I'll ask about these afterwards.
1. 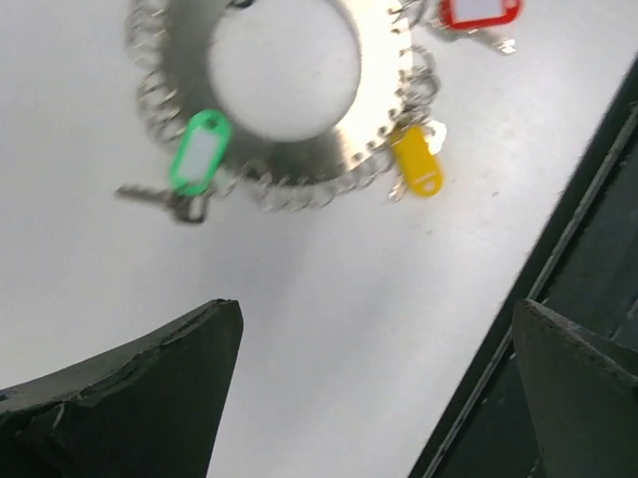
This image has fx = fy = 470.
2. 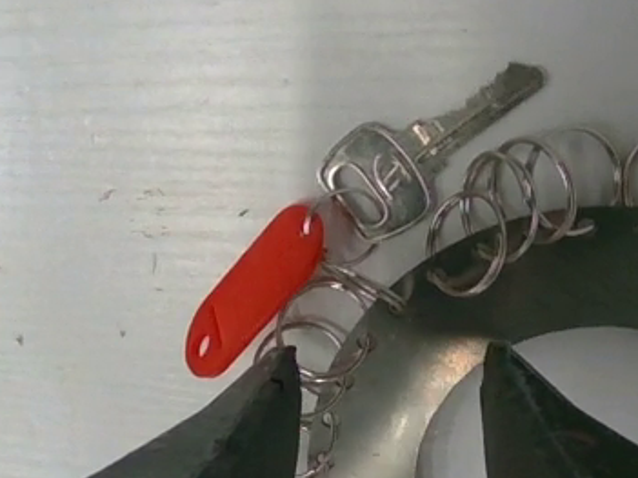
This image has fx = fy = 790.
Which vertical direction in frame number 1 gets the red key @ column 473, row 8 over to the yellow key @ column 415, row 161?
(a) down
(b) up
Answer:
a
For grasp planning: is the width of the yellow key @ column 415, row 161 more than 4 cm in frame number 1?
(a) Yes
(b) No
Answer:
b
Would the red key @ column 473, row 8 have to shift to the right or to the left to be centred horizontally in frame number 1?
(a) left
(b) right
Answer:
a
